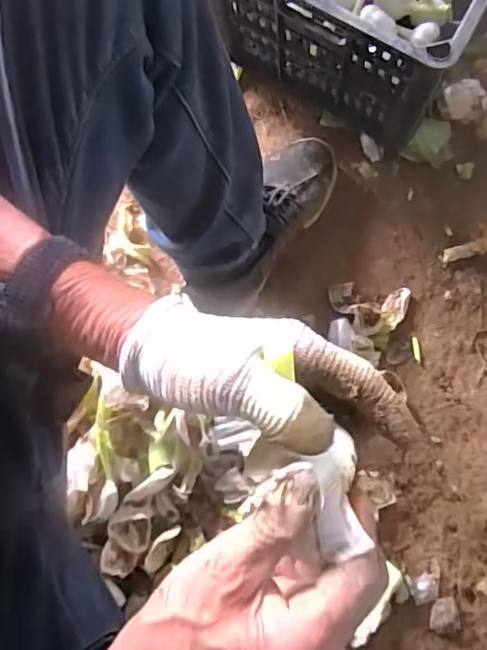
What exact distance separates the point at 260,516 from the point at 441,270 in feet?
1.59

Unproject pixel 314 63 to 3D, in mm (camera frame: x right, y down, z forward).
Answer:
(85, -311, 595)

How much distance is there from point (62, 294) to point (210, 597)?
16.3 centimetres

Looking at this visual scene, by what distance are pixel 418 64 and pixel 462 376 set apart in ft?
1.25

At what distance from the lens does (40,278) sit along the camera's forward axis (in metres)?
0.31

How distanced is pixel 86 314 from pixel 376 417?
165 millimetres

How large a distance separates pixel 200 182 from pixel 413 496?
1.484 feet

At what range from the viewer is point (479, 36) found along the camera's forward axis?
690 mm

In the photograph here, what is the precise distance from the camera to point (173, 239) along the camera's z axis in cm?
52.9

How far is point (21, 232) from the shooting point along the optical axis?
319mm

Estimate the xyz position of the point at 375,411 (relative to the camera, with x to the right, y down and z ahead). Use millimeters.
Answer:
(75, 43, 309)

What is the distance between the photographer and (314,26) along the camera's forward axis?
52.3 centimetres

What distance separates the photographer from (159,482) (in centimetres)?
67.1

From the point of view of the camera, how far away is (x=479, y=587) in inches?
26.07

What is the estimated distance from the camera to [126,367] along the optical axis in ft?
1.00

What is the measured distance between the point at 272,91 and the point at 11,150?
455 mm

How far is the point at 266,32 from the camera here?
591 millimetres

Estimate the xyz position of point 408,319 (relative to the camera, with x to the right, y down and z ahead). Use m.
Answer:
(0.211, -0.013, 0.677)
